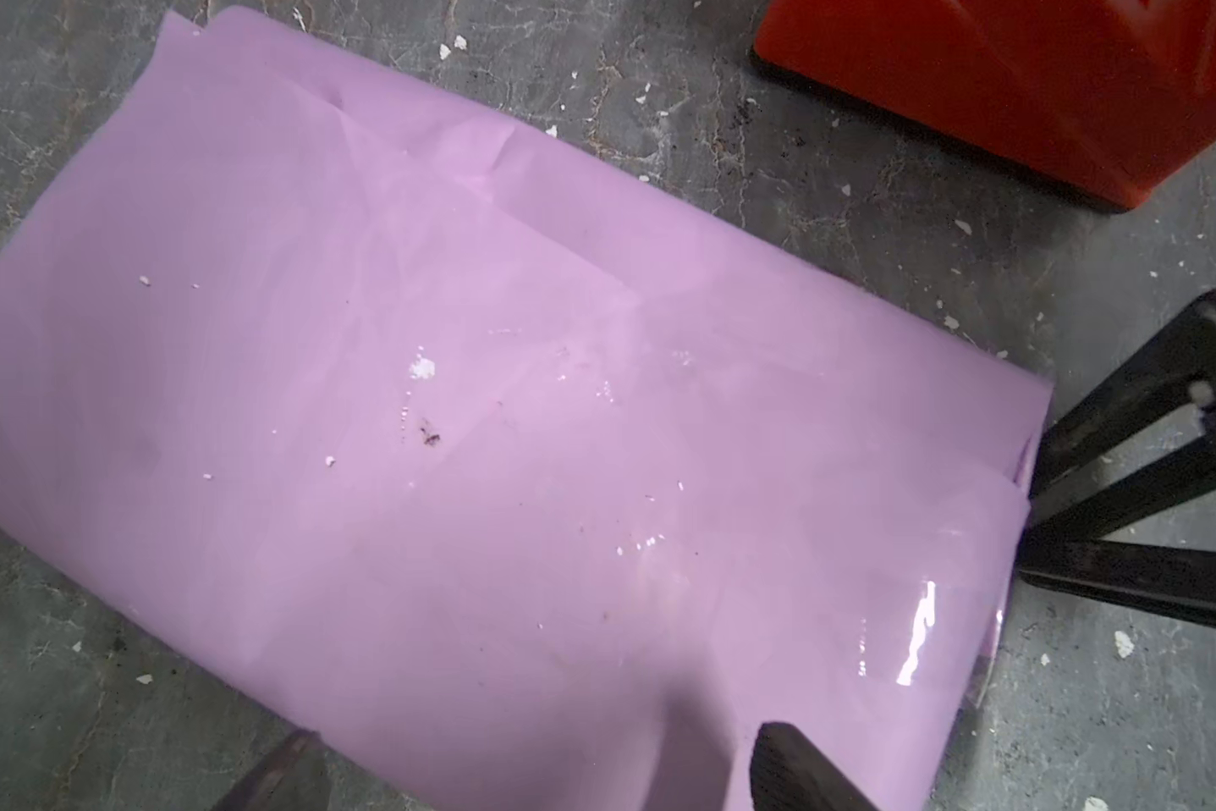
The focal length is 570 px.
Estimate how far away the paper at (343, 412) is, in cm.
11.4
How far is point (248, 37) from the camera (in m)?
0.134
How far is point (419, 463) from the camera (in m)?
0.115
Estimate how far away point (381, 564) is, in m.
0.112
